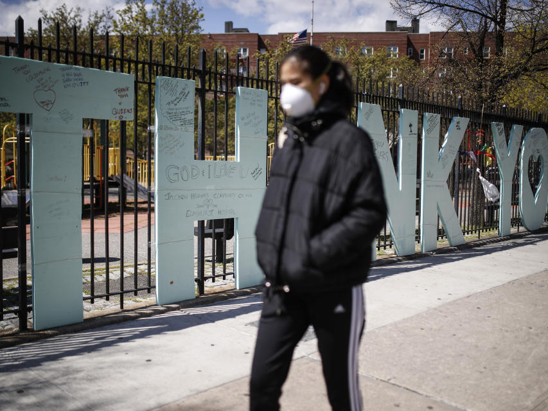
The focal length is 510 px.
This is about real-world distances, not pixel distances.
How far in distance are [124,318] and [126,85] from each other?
7.63ft

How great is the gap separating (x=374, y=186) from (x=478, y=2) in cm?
1254

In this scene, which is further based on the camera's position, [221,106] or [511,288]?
[221,106]

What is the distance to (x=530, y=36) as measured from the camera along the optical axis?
44.1 feet

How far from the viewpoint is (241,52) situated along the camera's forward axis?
2276 inches

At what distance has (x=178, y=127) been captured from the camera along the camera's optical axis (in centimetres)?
549

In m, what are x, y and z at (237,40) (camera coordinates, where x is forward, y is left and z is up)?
(58.07, 4.17, 18.82)

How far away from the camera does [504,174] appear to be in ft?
35.3

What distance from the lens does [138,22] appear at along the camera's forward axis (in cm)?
2356

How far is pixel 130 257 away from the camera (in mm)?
8609

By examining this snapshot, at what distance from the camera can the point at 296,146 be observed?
7.21 ft

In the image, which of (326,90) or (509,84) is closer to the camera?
(326,90)

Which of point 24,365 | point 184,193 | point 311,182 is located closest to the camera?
point 311,182

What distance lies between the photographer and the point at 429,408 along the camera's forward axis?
329cm

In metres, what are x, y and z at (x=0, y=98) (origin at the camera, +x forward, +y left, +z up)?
(4.26, 2.29, 0.90)

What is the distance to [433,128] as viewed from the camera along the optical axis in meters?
8.94

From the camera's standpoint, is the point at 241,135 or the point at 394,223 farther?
the point at 394,223

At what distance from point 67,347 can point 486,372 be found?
3364 millimetres

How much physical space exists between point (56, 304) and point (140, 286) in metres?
1.84

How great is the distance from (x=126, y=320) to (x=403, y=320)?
2.77m

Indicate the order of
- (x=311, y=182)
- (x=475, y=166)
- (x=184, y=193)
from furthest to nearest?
(x=475, y=166) > (x=184, y=193) > (x=311, y=182)

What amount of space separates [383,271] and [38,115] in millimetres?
5048

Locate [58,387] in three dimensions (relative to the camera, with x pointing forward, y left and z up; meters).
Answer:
(3.50, 1.48, -1.25)
